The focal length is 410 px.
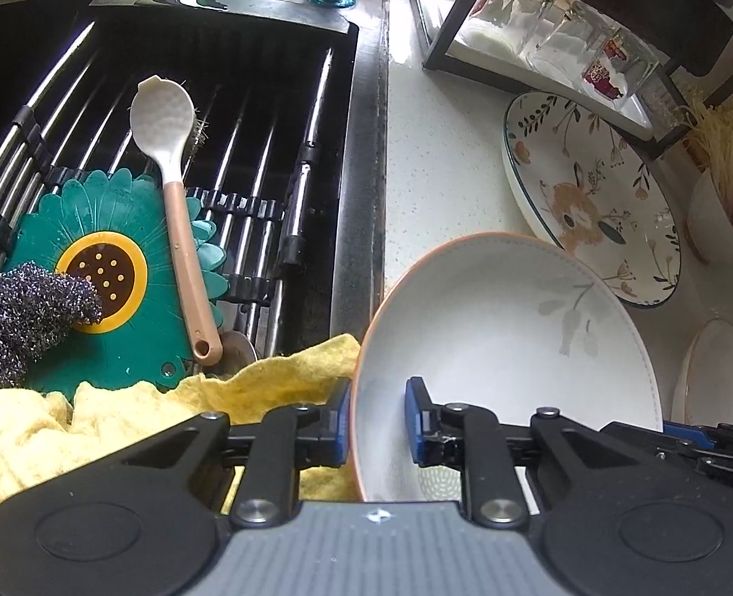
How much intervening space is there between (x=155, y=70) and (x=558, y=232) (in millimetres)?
346

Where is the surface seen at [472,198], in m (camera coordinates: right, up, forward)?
(0.065, 0.061, 0.246)

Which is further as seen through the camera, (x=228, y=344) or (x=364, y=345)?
(x=228, y=344)

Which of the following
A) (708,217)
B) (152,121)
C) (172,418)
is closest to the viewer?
(172,418)

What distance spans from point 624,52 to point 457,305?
34.2 centimetres

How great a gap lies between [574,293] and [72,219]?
1.080ft

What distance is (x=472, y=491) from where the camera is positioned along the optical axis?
65mm

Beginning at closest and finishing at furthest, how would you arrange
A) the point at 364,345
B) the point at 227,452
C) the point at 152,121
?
the point at 227,452
the point at 364,345
the point at 152,121

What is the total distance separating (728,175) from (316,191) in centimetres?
35.9

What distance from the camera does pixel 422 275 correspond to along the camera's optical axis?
172 mm

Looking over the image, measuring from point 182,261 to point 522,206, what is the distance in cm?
20.7

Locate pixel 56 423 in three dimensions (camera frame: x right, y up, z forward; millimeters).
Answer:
(-138, -56, 141)

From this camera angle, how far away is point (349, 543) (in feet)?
0.177

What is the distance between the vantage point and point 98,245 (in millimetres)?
239

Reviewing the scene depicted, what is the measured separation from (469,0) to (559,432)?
10.63 inches

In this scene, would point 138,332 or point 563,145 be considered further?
point 563,145

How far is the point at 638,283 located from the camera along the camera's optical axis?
0.843 feet

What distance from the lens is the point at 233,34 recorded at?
271 mm

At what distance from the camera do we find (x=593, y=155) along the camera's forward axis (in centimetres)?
30.3

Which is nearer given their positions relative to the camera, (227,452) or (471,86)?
(227,452)

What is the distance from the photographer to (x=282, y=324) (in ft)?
0.709

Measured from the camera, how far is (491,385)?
7.82 inches

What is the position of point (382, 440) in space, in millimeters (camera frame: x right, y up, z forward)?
(6, -54, 151)
